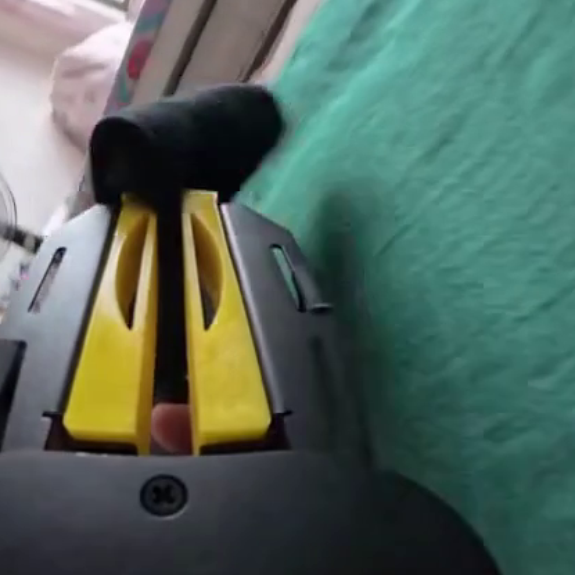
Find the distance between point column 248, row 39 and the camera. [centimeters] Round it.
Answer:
128 cm
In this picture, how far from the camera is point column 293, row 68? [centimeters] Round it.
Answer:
49 cm
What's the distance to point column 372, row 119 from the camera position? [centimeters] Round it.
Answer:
29 cm
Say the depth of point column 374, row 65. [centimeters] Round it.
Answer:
31 cm
